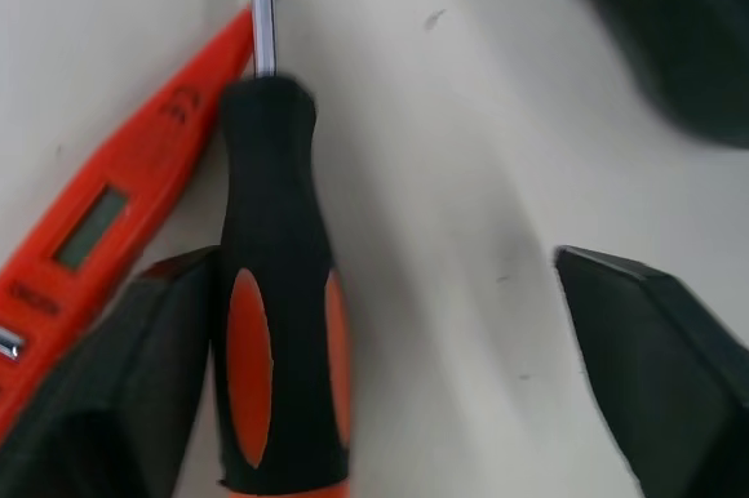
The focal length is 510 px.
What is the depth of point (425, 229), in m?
0.112
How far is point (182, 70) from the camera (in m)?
0.105
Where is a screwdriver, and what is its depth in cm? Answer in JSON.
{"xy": [275, 312], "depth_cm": 8.8}
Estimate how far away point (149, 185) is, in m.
0.097
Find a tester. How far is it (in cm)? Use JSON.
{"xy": [79, 236], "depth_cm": 9.3}
